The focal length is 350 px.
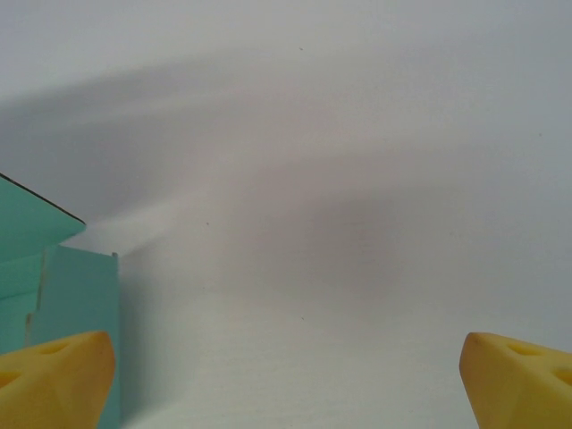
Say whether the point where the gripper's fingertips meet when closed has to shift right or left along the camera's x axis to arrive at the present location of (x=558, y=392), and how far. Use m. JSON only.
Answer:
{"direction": "right", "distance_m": 0.049}

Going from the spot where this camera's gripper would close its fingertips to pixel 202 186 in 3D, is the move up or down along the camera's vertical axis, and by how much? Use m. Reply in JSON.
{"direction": "up", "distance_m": 0.055}

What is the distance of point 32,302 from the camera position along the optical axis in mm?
228

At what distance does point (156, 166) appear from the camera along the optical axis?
9.99 inches

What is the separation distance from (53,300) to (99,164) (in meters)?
0.13

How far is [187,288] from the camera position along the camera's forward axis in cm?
21.8

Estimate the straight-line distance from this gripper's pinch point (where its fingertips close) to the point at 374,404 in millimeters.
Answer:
116

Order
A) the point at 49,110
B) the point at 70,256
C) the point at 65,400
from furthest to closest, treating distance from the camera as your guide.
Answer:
the point at 49,110, the point at 70,256, the point at 65,400

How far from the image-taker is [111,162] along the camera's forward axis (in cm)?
26.1

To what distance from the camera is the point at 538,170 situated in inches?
8.31

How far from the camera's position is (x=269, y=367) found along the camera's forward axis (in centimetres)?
19.5

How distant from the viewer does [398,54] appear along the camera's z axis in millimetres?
257

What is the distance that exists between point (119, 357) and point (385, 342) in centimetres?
15.0

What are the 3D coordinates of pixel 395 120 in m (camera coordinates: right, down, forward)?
(0.074, -0.064, 0.238)

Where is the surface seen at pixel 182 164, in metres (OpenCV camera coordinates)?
(-0.075, -0.035, 0.251)

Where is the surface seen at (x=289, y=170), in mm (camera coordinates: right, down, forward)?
(1, -30, 237)

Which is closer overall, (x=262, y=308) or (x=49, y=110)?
(x=262, y=308)

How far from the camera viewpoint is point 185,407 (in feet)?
0.63

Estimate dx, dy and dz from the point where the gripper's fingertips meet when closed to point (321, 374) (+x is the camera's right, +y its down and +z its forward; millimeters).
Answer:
(17, 52, 96)

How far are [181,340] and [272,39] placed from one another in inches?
9.18

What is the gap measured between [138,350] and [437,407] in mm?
170

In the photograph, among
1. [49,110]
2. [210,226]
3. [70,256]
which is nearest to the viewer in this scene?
[70,256]

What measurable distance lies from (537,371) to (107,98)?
0.32 metres

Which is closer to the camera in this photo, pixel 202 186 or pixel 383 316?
pixel 383 316

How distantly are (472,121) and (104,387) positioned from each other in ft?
0.80

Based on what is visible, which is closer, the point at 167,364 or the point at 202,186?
the point at 167,364

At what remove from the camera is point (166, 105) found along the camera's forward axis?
27.2 cm
